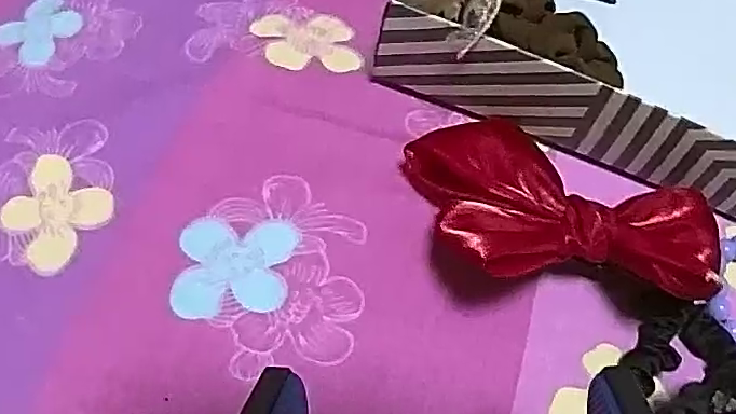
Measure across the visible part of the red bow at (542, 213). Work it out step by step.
Physical size: about 10.9 cm
Edges: (402, 161), (718, 280)
Apparent size = sqrt((718 - 402)^2 + (280 - 161)^2) = 338 px
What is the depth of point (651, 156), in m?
0.235
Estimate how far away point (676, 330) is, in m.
0.207
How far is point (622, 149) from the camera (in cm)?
23.6
